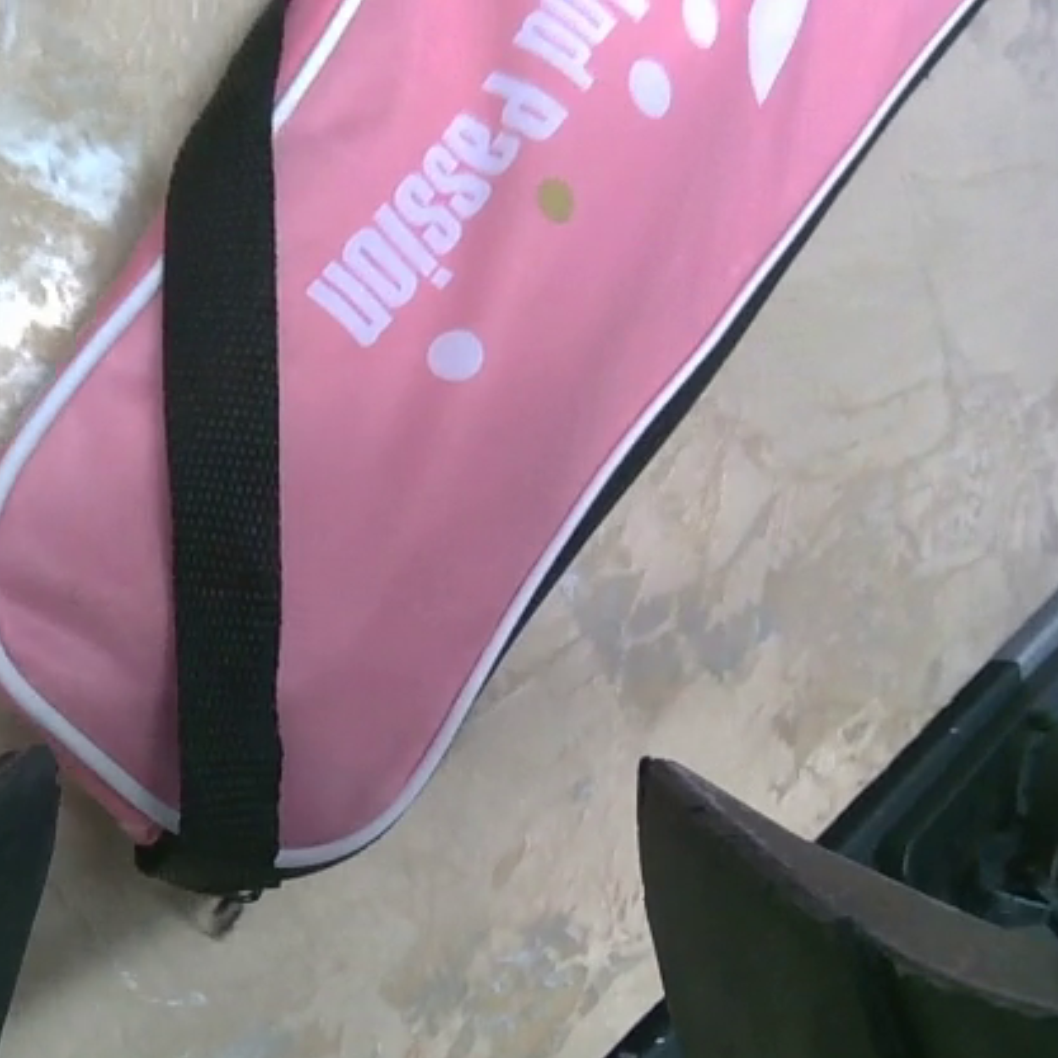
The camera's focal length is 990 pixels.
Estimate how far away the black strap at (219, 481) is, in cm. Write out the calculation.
Actual size ≈ 14.8 cm
Edges: (208, 892), (231, 62)
Size in pixels = √((231 - 208)² + (892 - 62)²) = 830 px
Distance from the camera = focal length · actual size / size in pixels = 990 · 14.8 / 830 = 17.7 cm
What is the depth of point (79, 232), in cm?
17.7
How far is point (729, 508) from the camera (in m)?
0.293
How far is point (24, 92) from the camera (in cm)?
17.0
